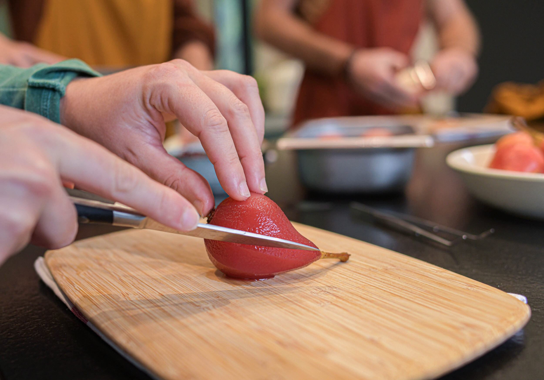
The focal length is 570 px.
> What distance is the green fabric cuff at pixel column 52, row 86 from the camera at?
roughly 0.496 metres
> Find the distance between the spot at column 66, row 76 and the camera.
roughly 0.510 metres
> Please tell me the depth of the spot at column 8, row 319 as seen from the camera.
roughly 0.428 metres
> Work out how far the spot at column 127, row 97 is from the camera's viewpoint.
roughly 0.466 metres
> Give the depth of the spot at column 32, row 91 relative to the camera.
roughly 0.500 metres
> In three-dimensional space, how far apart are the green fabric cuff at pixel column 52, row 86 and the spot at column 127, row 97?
roughly 0.080 metres
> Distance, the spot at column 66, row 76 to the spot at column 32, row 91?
roughly 0.032 metres
